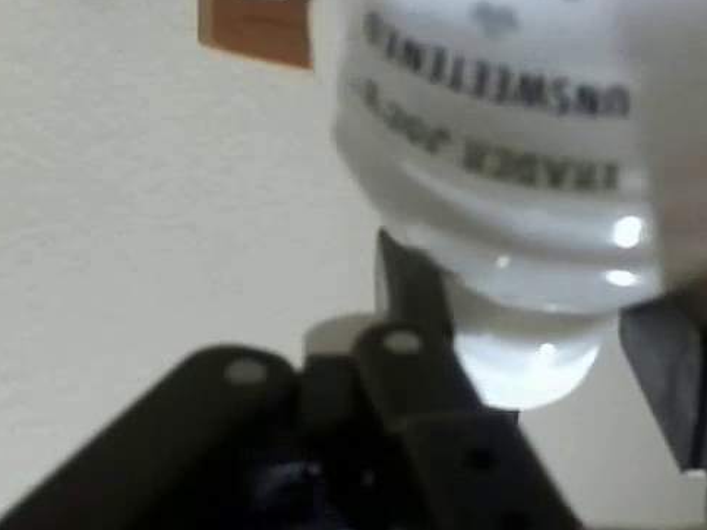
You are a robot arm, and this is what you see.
Q1. Work out how far the surface at <650, 369> is from the camera's viewpoint. In centimetres, please.
A1. The z-distance from the camera to the surface at <650, 369> is 15.8 cm.

Q2. the depth at the surface at <19, 229>? In centimetres, please.
A2. Measured from the camera, the surface at <19, 229> is 109.0 cm away.

Q3. depth of the surface at <226, 155>
In centimetres, please.
A3. The camera sees the surface at <226, 155> at a depth of 122.8 cm.

Q4. Please tell me the depth of the surface at <166, 76> as seen from the camera. In centimetres, please.
A4. The depth at the surface at <166, 76> is 115.3 cm.

Q5. Next: the surface at <110, 172> or the surface at <656, 155>, which is closer to the camera?
A5. Between the surface at <110, 172> and the surface at <656, 155>, the one more in the foreground is the surface at <656, 155>.

Q6. what is distance of the surface at <131, 101> to the camera
In centimetres, please.
A6. The camera sees the surface at <131, 101> at a depth of 113.2 cm.

Q7. Report the point-to-point distance between the surface at <110, 172> and the surface at <226, 155>. In centimetres, please.
A7. The direct distance between the surface at <110, 172> and the surface at <226, 155> works out to 14.6 cm.

